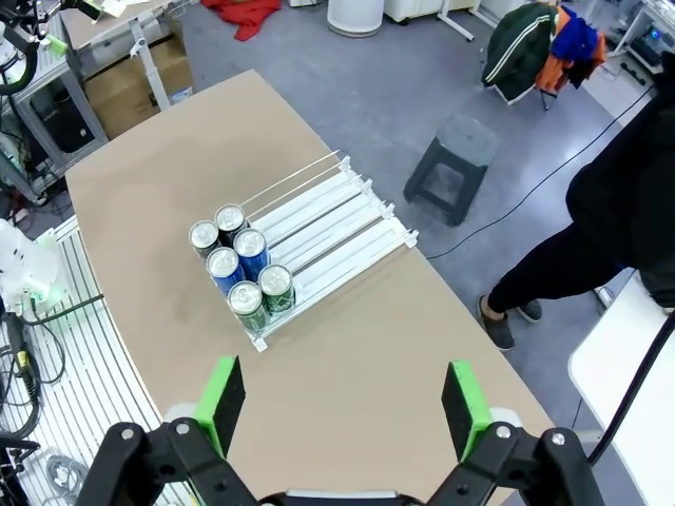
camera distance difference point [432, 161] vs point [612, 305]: 2.7 ft
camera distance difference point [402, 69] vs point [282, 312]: 5.2 ft
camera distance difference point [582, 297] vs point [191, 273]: 3.4 ft
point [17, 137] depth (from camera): 5.0 ft
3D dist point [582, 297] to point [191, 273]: 6.3 ft
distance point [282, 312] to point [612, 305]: 2.5 ft
